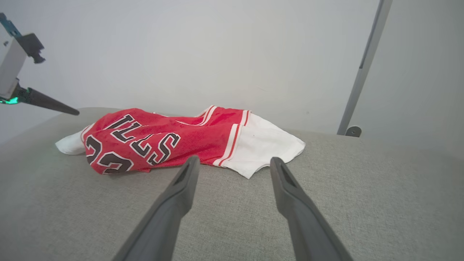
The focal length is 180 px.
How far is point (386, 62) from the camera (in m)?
0.468
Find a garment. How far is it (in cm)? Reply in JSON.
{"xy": [137, 140], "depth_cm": 26.3}
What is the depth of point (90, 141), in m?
0.263
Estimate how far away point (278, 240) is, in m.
0.200
